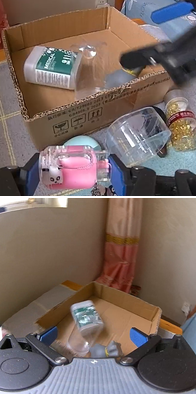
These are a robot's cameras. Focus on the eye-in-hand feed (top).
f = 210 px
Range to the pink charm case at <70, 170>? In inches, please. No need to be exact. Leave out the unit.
5
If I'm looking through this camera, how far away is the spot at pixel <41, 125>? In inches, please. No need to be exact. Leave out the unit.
9
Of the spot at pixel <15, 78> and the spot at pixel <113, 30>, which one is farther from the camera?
spot at pixel <113, 30>
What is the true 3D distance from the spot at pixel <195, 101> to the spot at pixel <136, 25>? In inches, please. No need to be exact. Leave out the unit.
7
